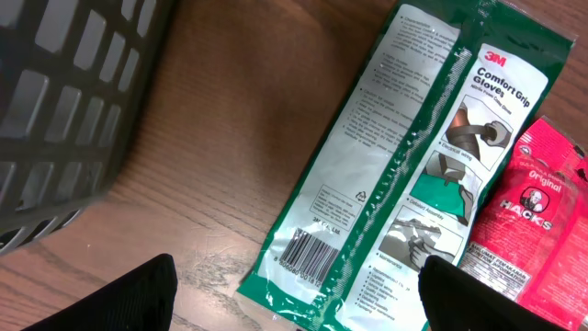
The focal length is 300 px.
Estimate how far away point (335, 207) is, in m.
0.224
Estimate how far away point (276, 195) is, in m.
0.234
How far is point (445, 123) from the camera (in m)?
0.220
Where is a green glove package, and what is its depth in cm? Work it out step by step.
Location: (462, 69)
Edges: (328, 131), (476, 211)
Size in pixels = √((476 - 328)² + (211 - 131)²) = 168 px
Actual size ≈ 12.5 cm
Depth = focal length · actual size / size in pixels = 300 · 12.5 / 168 = 22.3 cm
